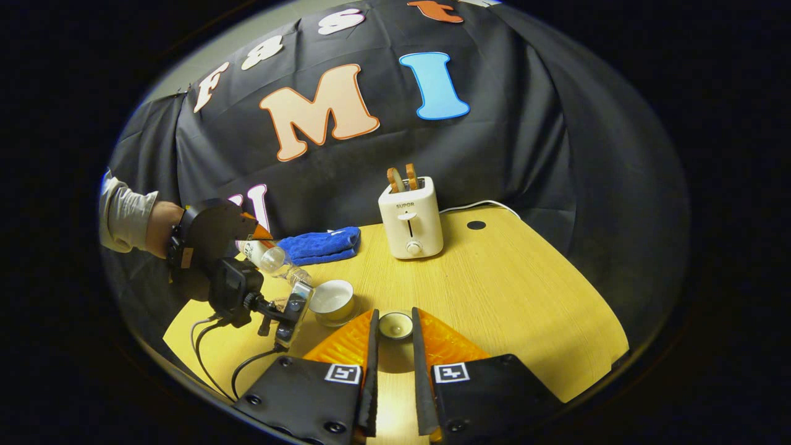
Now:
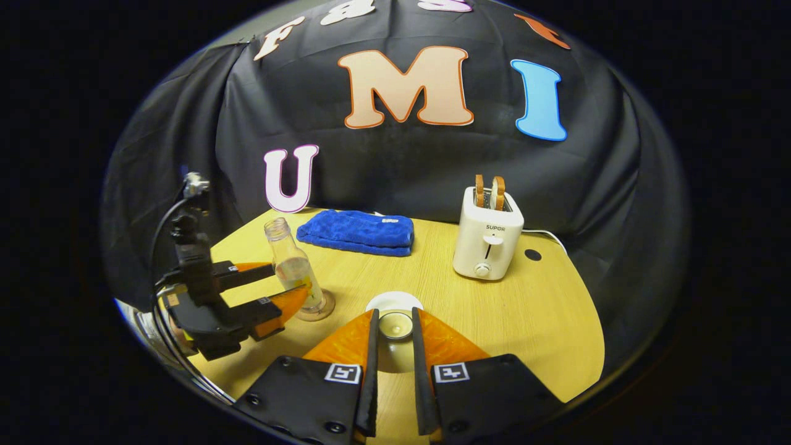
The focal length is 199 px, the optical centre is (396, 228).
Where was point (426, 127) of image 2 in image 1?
[343, 142]
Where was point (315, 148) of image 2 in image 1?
[263, 187]
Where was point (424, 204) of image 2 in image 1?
[366, 211]
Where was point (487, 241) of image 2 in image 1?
[402, 219]
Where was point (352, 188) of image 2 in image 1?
[302, 214]
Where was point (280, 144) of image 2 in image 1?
[235, 190]
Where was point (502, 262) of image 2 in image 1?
[428, 235]
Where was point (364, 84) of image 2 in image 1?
[283, 120]
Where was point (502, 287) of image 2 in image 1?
[443, 261]
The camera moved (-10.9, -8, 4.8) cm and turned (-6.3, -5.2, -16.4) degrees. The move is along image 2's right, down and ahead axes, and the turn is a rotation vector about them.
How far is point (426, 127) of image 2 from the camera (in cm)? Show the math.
In image 1: (343, 142)
Lens distortion: too large to triangulate
Depth ≈ 52.2 cm
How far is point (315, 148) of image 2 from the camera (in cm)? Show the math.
In image 1: (263, 187)
Lens distortion: too large to triangulate
Depth ≈ 67.4 cm
